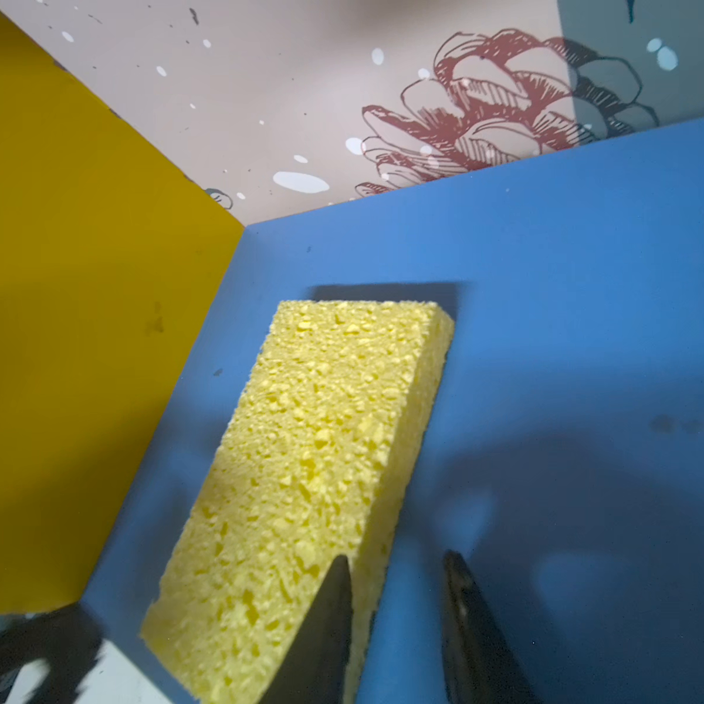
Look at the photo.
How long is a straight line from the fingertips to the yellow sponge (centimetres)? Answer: About 3.7cm.
